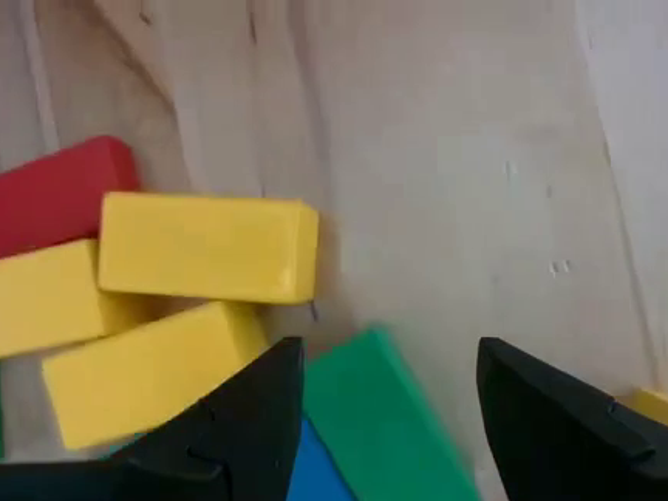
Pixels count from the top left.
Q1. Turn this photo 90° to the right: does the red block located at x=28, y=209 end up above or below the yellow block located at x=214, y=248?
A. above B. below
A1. A

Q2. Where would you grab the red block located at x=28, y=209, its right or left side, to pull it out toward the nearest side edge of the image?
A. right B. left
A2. B

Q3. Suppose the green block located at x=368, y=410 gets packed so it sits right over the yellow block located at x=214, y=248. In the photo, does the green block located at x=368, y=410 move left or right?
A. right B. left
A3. B

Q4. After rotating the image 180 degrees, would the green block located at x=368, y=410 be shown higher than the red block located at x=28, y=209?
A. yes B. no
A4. A

